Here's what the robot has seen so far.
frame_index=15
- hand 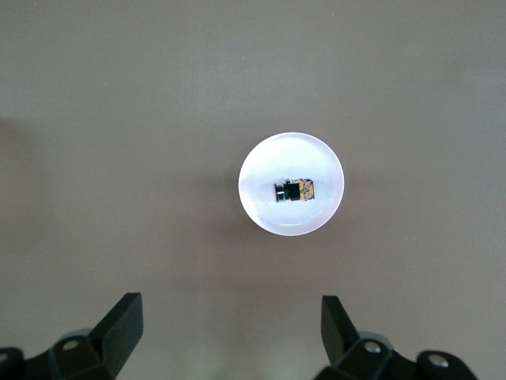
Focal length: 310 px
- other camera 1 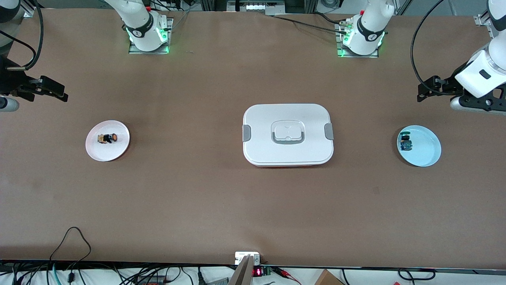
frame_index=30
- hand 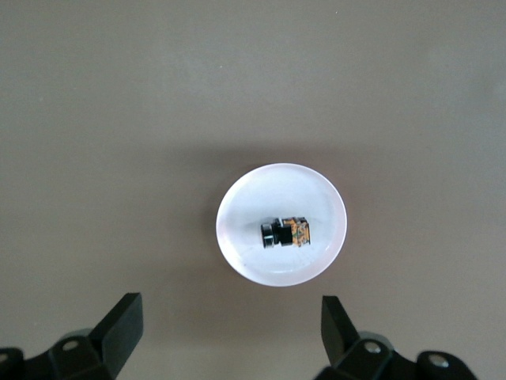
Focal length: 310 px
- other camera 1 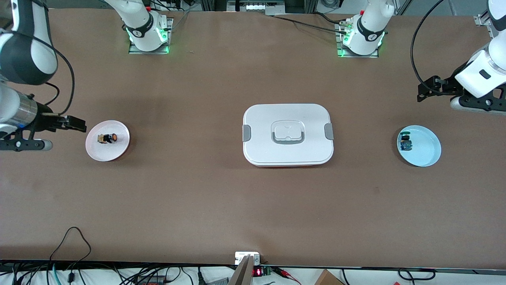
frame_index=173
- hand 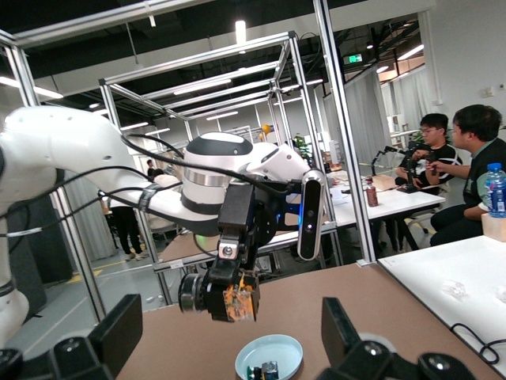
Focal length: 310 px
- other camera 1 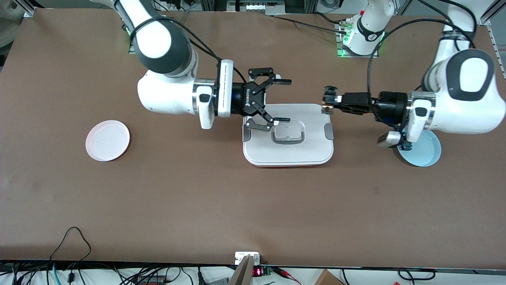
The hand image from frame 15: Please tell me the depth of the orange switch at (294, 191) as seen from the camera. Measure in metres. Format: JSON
{"estimate_m": 0.530}
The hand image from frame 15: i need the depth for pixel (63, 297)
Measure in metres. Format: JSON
{"estimate_m": 0.612}
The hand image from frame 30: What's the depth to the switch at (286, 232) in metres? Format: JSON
{"estimate_m": 0.424}
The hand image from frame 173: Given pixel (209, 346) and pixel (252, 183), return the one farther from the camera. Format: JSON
{"estimate": "pixel (209, 346)"}
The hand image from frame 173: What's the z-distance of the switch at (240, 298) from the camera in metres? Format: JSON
{"estimate_m": 0.389}
